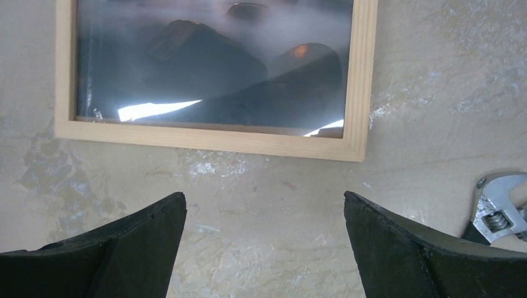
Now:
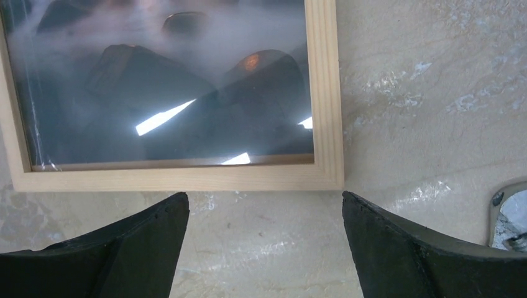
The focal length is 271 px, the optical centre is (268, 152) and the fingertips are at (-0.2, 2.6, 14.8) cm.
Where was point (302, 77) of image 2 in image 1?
[341, 69]
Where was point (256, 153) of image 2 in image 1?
[294, 125]
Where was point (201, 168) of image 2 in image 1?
[240, 132]
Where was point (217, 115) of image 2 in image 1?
[263, 90]
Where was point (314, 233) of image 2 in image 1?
[330, 201]
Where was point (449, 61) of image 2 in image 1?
[455, 73]
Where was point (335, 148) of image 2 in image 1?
[361, 128]
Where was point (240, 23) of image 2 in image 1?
[296, 19]
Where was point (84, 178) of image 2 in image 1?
[127, 131]
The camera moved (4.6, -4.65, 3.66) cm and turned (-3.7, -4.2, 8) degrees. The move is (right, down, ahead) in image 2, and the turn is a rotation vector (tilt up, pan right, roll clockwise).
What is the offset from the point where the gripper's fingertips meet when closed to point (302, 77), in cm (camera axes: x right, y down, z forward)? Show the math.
Match in image 1: (341, 69)
Lens distortion: small
Corrected for the turn = (341, 69) rotated by (3.7, 4.2, -8) degrees = (351, 36)
Parallax in x = 351 - 302 = 49 px
Pixels from centre = 351 - 268 = 83 px
Depth = (focal length * move right - pixels from centre * move ahead) / parallax = (271 * 4.6 - 83 * 3.66) / 49 = (1246.6 - 303.78) / 49 = 942.82 / 49 = 19.2 cm
Right of the camera = (x - centre x) * depth / focal length = (302 - 268) * 19.2 / 271 = 2.4 cm
Down from the camera = (y - centre y) * depth / focal length = (77 - 152) * 19.2 / 271 = -5.3 cm
Offset = (right, down, depth) - fingertips = (2.4, -5.3, 19.2) - (-0.2, 2.6, 14.8) = (2.6, -7.9, 4.4) cm
Between the fingers? no
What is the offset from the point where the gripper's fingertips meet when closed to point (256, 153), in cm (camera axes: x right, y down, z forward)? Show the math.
Match in image 1: (294, 125)
Lens distortion: small
Corrected for the turn = (294, 125) rotated by (3.7, 4.2, -8) degrees = (309, 102)
Parallax in x = 309 - 256 = 53 px
Pixels from centre = 309 - 268 = 41 px
Depth = (focal length * move right - pixels from centre * move ahead) / parallax = (271 * 4.6 - 41 * 3.66) / 53 = (1246.6 - 150.06) / 53 = 1096.54 / 53 = 20.7 cm
Right of the camera = (x - centre x) * depth / focal length = (256 - 268) * 20.7 / 271 = -0.9 cm
Down from the camera = (y - centre y) * depth / focal length = (153 - 152) * 20.7 / 271 = 0.1 cm
Offset = (right, down, depth) - fingertips = (-0.9, 0.1, 20.7) - (-0.2, 2.6, 14.8) = (-0.7, -2.5, 5.9) cm
Between the fingers? no
